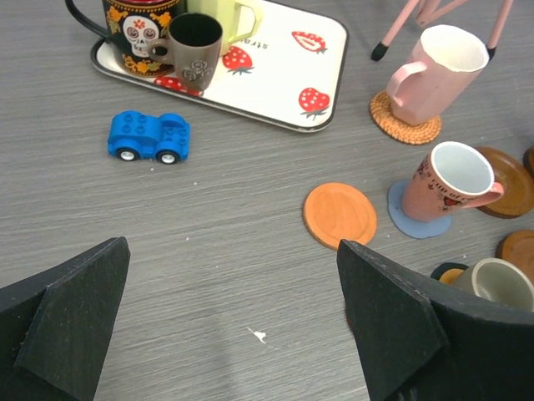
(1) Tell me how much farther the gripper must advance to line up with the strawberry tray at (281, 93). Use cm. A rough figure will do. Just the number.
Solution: 37
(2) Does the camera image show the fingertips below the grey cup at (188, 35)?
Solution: yes
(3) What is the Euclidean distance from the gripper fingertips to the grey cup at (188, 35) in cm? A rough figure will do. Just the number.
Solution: 40
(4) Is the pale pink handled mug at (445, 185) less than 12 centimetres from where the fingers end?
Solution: no
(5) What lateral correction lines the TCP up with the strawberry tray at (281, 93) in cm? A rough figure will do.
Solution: right 7
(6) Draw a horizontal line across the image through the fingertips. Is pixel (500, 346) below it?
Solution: yes
